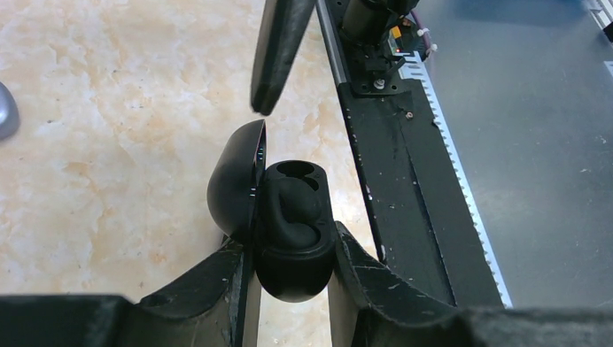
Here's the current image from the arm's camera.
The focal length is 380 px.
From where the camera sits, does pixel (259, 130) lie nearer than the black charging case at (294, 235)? nope
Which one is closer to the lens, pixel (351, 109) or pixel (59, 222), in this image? pixel (59, 222)
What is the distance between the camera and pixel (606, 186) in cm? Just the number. 50.6
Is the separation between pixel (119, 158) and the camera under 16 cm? nope
